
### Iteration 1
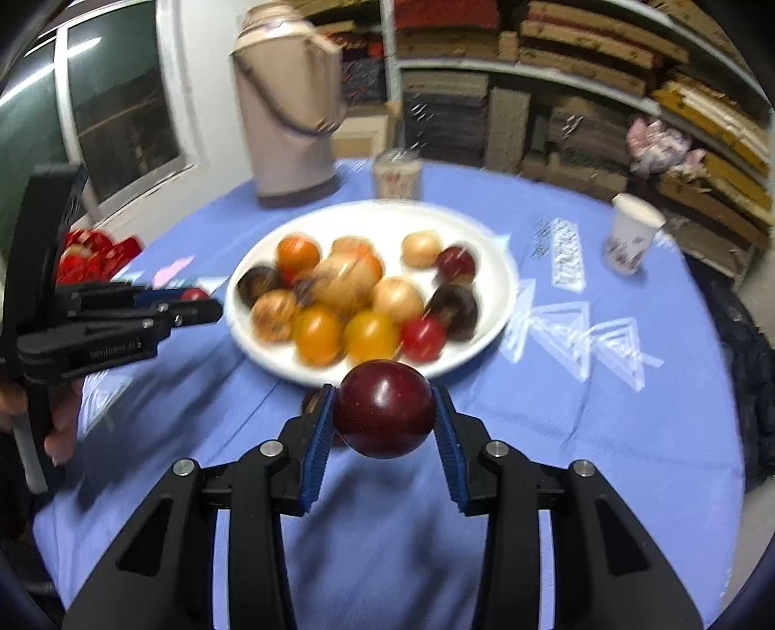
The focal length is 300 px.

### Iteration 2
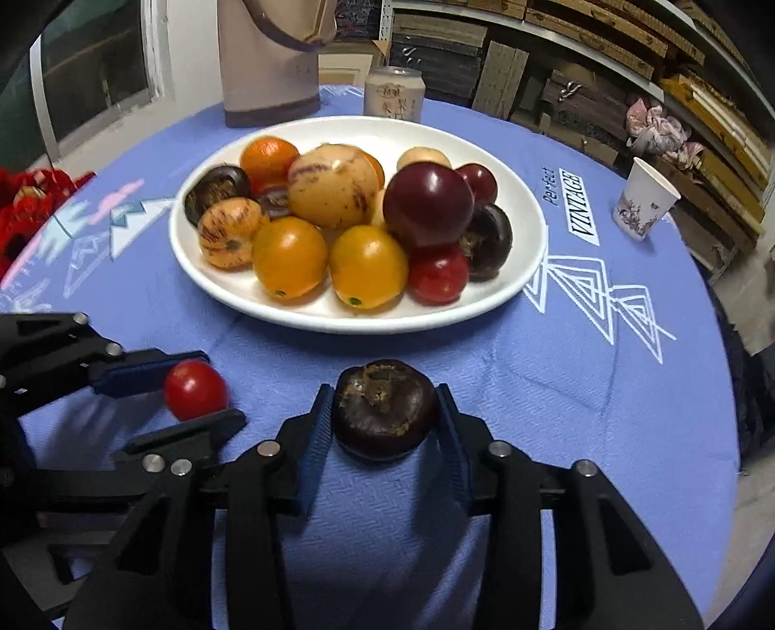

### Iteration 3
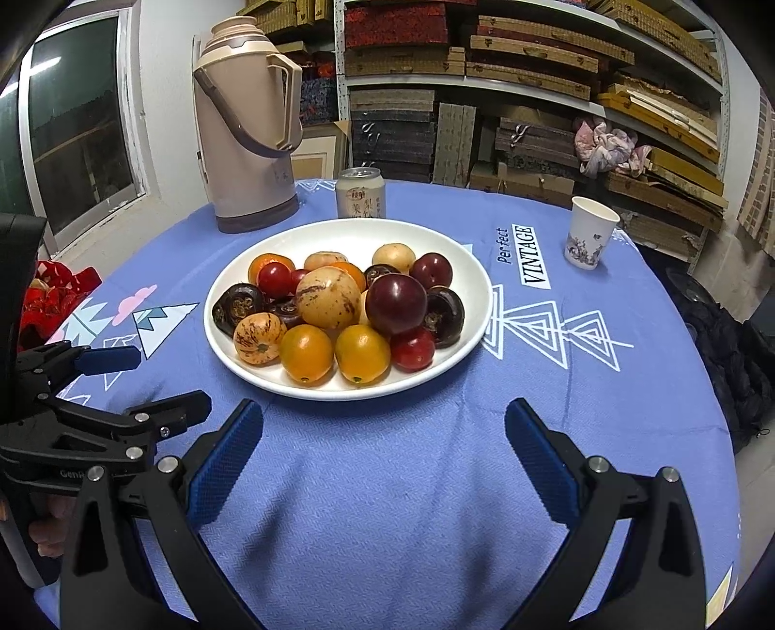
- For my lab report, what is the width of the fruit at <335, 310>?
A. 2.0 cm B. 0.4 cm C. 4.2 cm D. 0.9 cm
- C.
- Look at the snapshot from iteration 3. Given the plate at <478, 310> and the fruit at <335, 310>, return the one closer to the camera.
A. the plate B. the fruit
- B.
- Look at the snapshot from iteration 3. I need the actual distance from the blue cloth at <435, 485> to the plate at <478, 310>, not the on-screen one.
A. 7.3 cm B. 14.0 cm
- B.
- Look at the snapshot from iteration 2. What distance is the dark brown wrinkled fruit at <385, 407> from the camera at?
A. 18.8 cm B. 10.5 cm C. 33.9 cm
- B.
